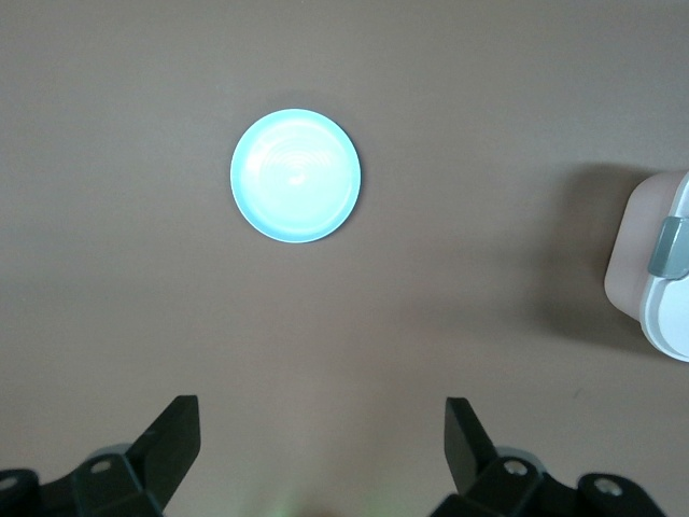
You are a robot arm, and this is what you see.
the light blue plate near <295, 169> physical width	0.186 m.
